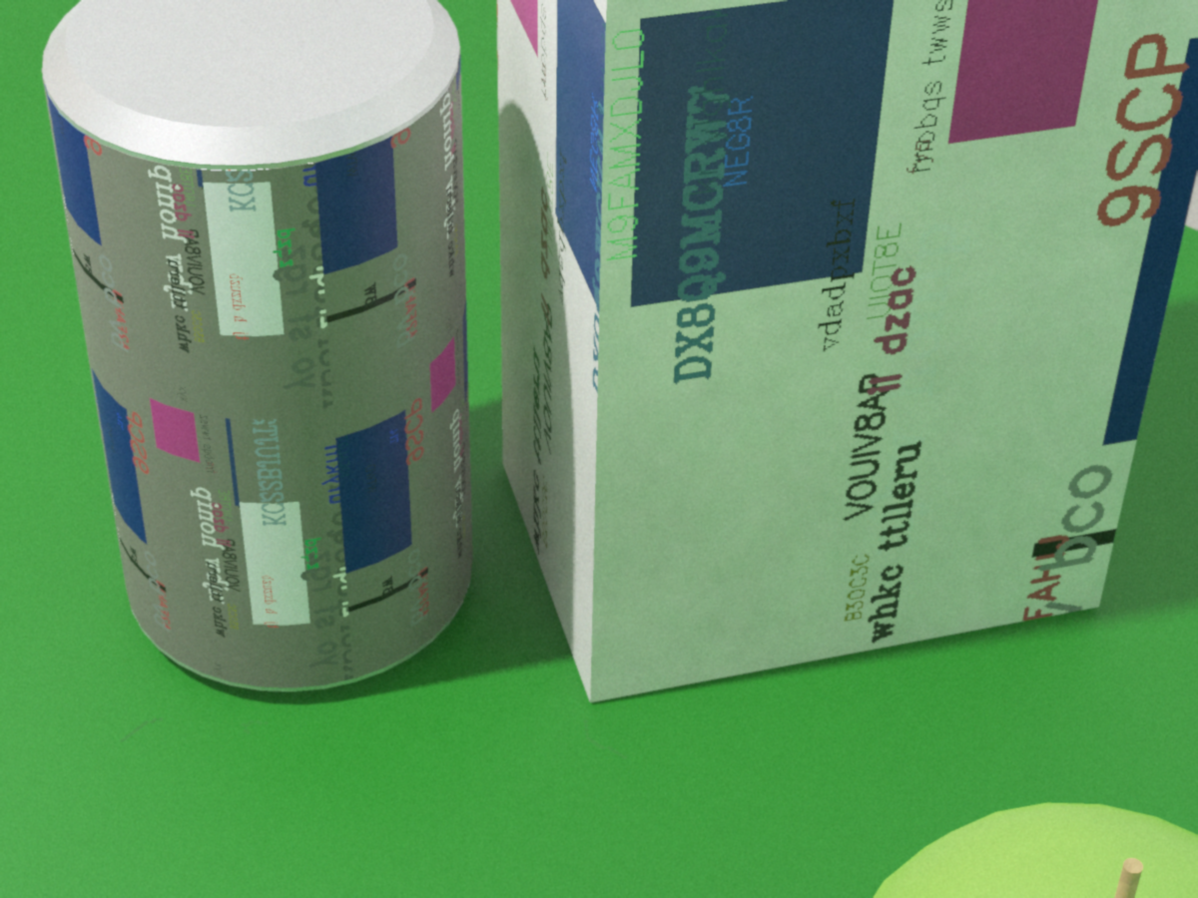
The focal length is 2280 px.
Query: How far is the can at (274, 321) away from the surface at (524, 238)? Roughly is fine.
Result: Estimated: 6 centimeters.
Query: Between the can at (274, 321) and the surface at (513, 396), how much farther out is the latter? Roughly is fine.
Result: It's 8 centimeters deeper.
Query: How much distance separates the camera from the surface at (524, 238)? Roughly is fine.
Result: Depth: 41 centimeters.
